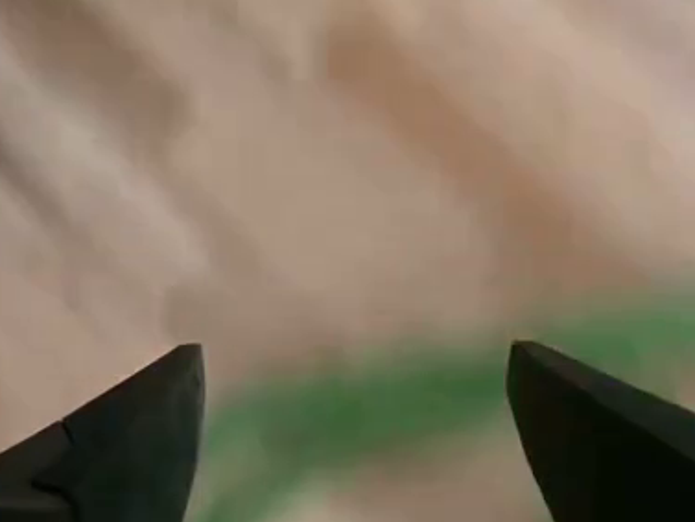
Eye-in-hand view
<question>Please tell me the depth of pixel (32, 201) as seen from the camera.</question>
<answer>approximately 26 cm</answer>
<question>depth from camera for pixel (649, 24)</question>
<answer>approximately 26 cm</answer>
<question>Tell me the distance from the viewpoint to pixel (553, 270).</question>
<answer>approximately 25 cm</answer>
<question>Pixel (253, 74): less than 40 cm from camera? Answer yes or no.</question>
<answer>yes</answer>
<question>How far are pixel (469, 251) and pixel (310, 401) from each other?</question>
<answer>approximately 9 cm</answer>
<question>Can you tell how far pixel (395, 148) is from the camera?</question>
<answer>approximately 25 cm</answer>
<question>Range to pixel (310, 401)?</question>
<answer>approximately 24 cm</answer>
